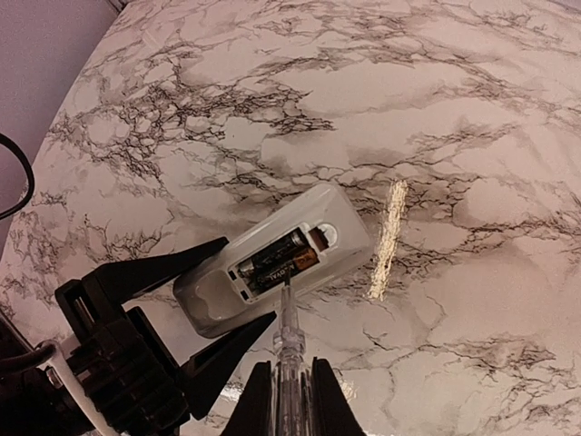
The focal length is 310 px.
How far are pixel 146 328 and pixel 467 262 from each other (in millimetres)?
251

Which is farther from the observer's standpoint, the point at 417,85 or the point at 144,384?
the point at 417,85

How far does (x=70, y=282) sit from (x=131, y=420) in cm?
10.0

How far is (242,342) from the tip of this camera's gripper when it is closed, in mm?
79

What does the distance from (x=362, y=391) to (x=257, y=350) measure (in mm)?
99

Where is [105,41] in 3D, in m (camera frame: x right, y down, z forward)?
(-0.377, -0.369, 0.519)

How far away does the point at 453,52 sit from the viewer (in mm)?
293

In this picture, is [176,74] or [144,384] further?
[176,74]

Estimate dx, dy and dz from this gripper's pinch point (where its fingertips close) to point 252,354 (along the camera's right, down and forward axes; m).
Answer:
(-0.030, 0.072, 0.165)

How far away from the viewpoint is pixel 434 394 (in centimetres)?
20.8

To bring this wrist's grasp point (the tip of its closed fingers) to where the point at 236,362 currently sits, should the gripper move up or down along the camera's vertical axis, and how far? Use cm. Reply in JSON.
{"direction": "down", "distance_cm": 3.1}

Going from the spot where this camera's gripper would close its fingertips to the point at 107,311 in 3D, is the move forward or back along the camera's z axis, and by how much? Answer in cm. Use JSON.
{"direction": "forward", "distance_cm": 4.2}

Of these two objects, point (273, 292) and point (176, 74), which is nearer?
point (273, 292)

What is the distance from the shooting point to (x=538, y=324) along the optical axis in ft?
0.645

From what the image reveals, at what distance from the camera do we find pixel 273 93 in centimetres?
33.8

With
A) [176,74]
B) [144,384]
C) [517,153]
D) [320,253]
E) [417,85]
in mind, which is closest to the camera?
[144,384]

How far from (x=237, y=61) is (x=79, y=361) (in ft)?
1.268

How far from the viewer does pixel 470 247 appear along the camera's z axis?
0.235 metres

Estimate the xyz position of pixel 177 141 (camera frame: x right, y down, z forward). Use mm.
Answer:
(-128, -90, 357)

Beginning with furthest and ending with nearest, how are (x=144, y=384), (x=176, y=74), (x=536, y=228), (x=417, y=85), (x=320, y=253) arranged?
(x=176, y=74) > (x=417, y=85) > (x=536, y=228) > (x=320, y=253) > (x=144, y=384)

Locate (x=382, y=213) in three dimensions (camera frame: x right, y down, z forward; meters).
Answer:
(0.087, -0.002, 0.266)

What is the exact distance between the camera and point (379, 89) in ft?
0.995

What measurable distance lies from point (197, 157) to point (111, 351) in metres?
0.294

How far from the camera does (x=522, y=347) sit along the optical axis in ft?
0.643

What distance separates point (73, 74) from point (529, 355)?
2.921 ft

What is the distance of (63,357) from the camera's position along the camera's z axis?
0.076 metres

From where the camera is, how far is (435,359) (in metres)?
0.218
